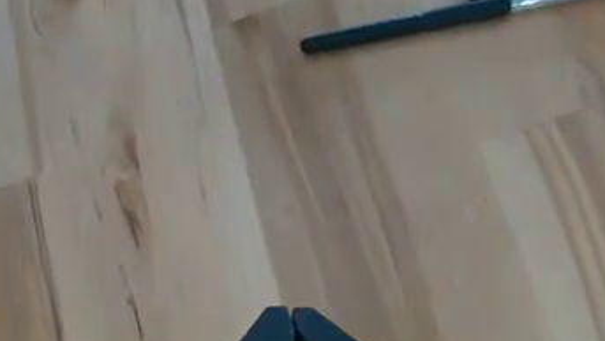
[request] Would you say pixel (94,64) lies more than 460 mm from where the camera is? True or false?
[reply] False.
[request] I'm wondering how far pixel (348,262) is from pixel (207,13). Roughly is fine.
[reply] 128 mm.
[request] Report the depth value at pixel (584,170). Roughly is fine.
[reply] 213 mm.
[request] how far behind pixel (348,262), depth-wise, is pixel (92,4)? Roughly is fine.
[reply] 59 mm.
